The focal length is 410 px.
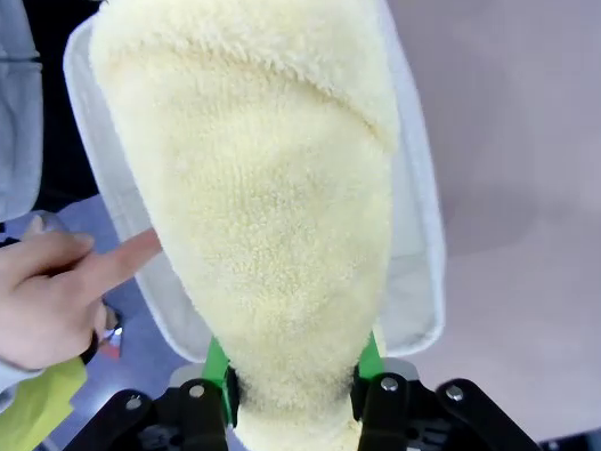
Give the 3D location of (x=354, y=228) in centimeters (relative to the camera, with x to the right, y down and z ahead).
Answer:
(1.3, 0.1, 10.1)

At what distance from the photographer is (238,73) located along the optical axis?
0.246 feet

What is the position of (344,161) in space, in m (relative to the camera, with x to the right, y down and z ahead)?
(0.010, -0.014, 0.091)

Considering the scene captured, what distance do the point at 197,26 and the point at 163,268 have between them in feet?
0.94

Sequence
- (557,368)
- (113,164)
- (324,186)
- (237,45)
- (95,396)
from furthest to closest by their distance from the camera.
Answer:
1. (95,396)
2. (557,368)
3. (113,164)
4. (324,186)
5. (237,45)

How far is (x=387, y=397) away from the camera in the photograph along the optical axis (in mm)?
100

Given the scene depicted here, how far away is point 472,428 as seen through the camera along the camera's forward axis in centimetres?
8.7

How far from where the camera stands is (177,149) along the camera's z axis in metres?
0.08

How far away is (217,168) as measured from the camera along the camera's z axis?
8.4 cm

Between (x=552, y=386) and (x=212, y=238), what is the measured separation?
0.49 m

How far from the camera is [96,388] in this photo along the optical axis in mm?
2088

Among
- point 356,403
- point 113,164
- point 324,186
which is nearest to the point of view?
point 324,186

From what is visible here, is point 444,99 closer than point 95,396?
Yes

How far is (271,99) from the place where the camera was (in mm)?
79

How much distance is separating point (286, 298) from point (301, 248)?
0.048ft

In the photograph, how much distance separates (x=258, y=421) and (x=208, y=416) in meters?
0.04

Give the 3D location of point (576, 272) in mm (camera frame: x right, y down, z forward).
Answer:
(280, 47, 353)

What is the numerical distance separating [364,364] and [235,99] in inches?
3.35

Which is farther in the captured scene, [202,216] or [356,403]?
[356,403]

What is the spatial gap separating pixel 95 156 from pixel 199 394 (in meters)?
0.24

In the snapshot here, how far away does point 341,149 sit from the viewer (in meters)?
0.09

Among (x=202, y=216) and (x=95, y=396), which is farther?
(x=95, y=396)

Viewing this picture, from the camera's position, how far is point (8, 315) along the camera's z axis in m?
0.19
